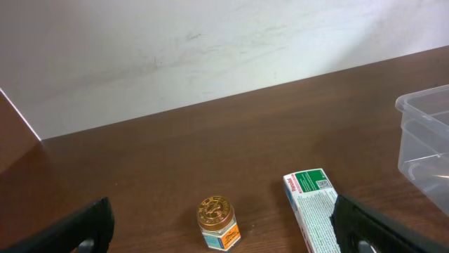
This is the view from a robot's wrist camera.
* **the small gold-lidded jar alignment move from the gripper's centerline (inches; use signs: + is right and up):** -0.3, -4.6
* **fingertip approach distance the box at (312,195) (inches):** 5.0
* **lateral correction for the container at (423,105) (inches; positive means right):** 8.9
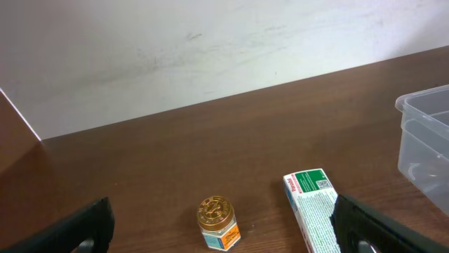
* **the gold lid alignment move from the gripper's centerline (inches; count right and up as positive):** -0.4, -4.4
* **fingertip approach distance the container at (423,105) (inches):** 6.8
* **lateral correction for the container at (423,105) (inches; count right as positive):** 8.9
